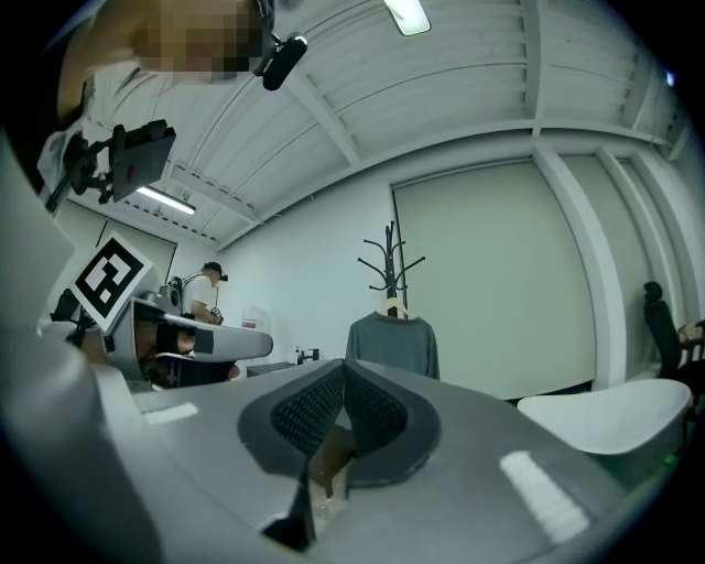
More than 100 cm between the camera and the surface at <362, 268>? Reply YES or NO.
YES

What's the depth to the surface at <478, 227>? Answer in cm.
around 119.9 cm

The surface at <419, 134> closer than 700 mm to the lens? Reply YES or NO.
NO

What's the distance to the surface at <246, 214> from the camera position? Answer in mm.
around 2389 mm

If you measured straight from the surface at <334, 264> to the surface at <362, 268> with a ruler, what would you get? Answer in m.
around 0.334 m

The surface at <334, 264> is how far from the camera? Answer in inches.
around 65.9 in

